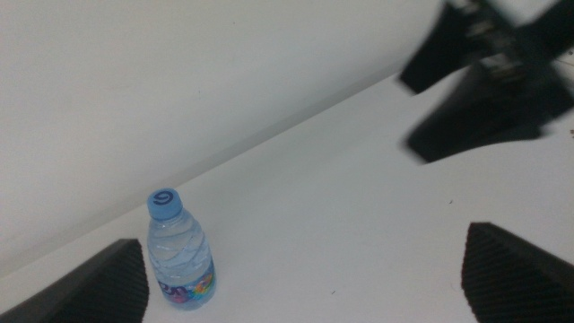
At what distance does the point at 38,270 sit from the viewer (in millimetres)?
539

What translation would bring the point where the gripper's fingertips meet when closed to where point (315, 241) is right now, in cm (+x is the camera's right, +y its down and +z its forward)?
(3.0, 8.2, 45.3)

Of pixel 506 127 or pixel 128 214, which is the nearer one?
pixel 506 127

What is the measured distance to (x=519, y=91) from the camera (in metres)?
0.209

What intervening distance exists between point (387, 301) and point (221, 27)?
0.456m

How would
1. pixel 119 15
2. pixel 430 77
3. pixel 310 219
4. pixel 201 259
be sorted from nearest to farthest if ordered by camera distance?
pixel 430 77 → pixel 201 259 → pixel 119 15 → pixel 310 219

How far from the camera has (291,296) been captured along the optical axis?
0.513 metres

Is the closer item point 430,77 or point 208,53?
point 430,77

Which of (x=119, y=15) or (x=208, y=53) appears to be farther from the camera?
(x=208, y=53)

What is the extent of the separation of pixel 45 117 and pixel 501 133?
529 millimetres

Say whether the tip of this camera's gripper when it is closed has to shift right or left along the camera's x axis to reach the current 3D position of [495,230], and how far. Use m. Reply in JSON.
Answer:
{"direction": "right", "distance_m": 0.049}

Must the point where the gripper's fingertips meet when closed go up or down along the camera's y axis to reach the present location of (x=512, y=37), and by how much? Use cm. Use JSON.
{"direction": "up", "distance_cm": 10.0}

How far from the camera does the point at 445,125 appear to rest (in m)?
0.235

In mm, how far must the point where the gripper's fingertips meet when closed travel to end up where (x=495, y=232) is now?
52

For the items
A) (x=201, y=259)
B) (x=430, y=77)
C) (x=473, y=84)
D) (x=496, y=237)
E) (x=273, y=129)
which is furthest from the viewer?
(x=273, y=129)

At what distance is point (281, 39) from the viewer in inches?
28.13

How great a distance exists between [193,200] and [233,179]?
73 millimetres

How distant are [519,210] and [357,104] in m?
0.346

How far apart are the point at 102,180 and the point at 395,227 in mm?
446

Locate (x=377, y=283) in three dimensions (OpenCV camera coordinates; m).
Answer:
(0.110, 0.153, 0.518)

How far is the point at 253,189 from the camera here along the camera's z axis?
2.143 feet

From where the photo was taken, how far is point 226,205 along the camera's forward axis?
0.633 meters

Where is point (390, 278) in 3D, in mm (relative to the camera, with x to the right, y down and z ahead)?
(128, 147, 522)

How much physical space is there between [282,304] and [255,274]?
0.059 m

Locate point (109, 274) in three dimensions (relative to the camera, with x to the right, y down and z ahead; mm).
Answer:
(-42, 25, 94)

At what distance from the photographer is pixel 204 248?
0.446 metres

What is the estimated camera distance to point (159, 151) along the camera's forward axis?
26.24 inches
